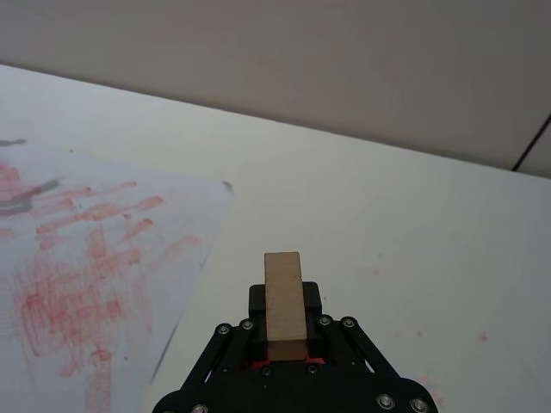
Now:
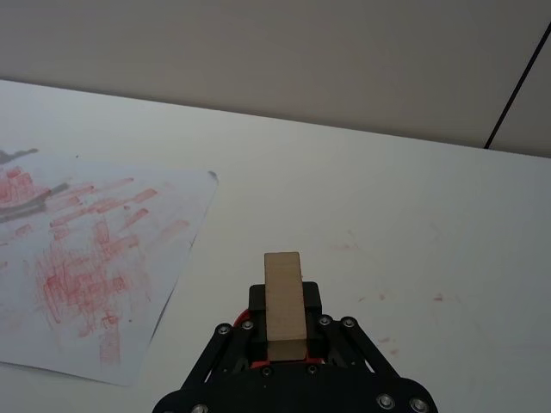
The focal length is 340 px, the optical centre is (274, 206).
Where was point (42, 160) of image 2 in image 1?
[33, 153]
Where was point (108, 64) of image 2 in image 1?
[116, 54]
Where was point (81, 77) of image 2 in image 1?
[84, 66]
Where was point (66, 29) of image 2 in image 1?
[72, 11]
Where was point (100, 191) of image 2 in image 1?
[97, 194]
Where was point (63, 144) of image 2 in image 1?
[58, 138]
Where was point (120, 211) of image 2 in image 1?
[119, 219]
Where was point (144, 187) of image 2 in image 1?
[148, 193]
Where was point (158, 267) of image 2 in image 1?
[162, 291]
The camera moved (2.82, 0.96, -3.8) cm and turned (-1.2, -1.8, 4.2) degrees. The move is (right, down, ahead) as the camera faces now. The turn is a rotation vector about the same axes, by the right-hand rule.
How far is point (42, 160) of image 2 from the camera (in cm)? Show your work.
Same point in image 1: (33, 153)
Lens distortion: small
Corrected for the turn = (33, 153) rotated by (1.2, 1.8, -4.2) degrees = (45, 164)
Shift in y = 164 − 160 = 4 px, too small to triangulate
Depth by eye ≈ 36.9 cm
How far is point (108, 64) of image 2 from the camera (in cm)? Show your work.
Same point in image 1: (116, 54)
Lens distortion: small
Corrected for the turn = (116, 54) rotated by (1.2, 1.8, -4.2) degrees = (117, 59)
Shift in x = 117 − 108 = 9 px, too small to triangulate
Depth by eye ≈ 45.2 cm
